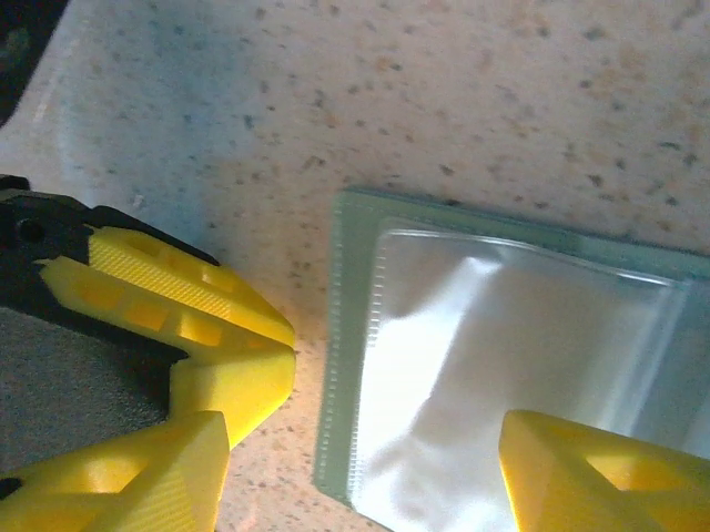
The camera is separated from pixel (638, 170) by 8 cm.
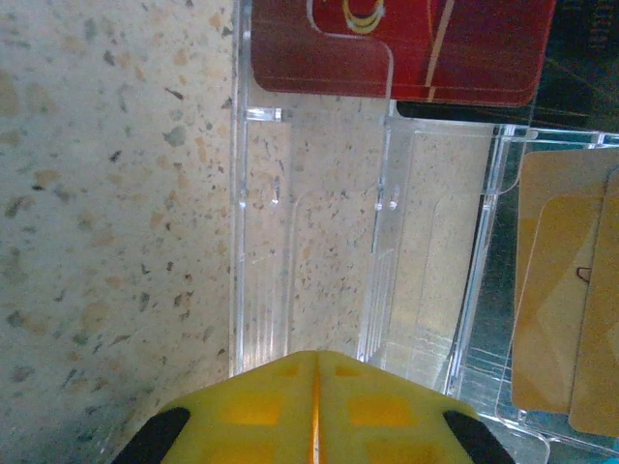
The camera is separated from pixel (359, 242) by 15 cm.
